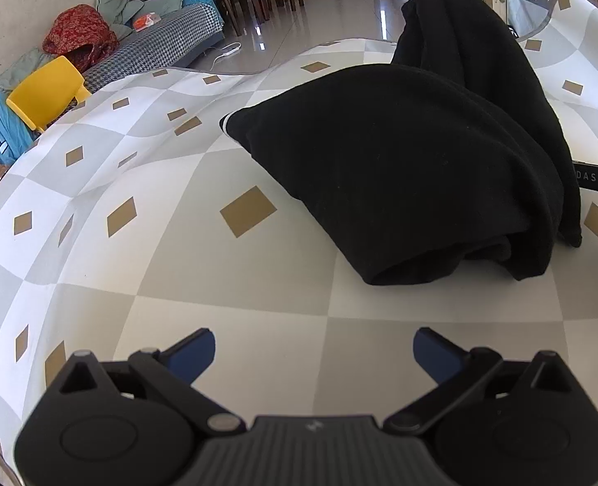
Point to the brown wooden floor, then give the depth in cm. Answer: No brown wooden floor in view.
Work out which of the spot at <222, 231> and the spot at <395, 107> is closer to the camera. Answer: The spot at <395, 107>.
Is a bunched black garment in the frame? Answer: Yes.
